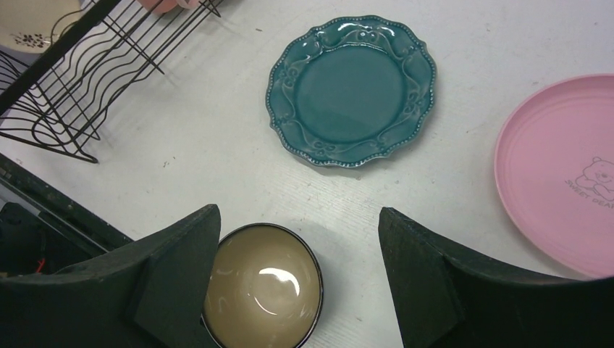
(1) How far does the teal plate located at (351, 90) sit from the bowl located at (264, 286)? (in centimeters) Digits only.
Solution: 25.2
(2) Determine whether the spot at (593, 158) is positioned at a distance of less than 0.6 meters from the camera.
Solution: yes
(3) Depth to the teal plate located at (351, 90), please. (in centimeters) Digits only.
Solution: 38.8
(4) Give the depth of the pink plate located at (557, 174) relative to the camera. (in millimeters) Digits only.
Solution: 308
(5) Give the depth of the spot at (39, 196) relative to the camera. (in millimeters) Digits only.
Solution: 484
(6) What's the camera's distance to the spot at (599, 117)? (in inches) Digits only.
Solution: 12.3
